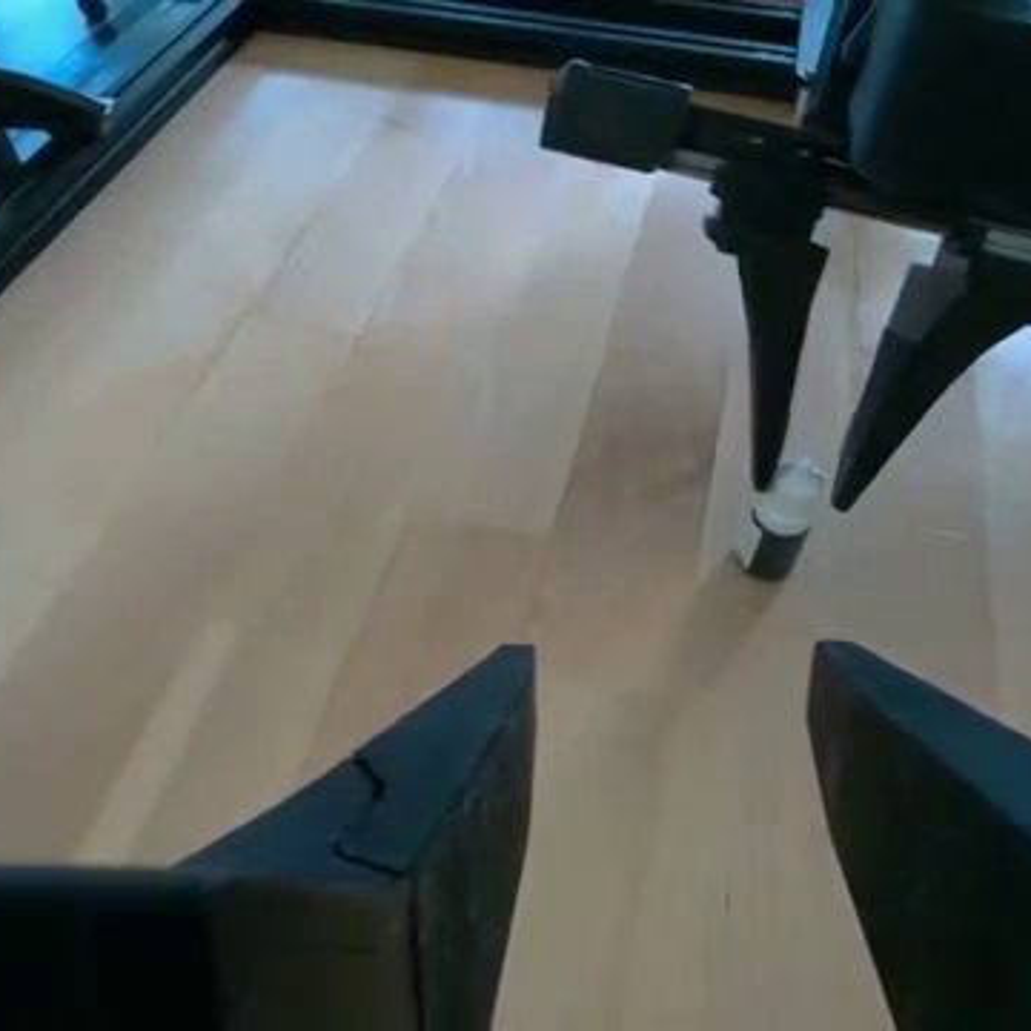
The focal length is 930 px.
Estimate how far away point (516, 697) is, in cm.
8.9
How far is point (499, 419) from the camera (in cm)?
33.7
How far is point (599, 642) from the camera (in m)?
0.279
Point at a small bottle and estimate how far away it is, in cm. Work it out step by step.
Pixel: (768, 542)
Opposite edges: (751, 575), (808, 462)
Size in pixels = sqrt((808 - 751)^2 + (575 - 462)^2) = 127 px
Physical size: about 4.0 cm
Distance = focal length * physical size / size in pixels = 930 * 4.0 / 127 = 29.3 cm
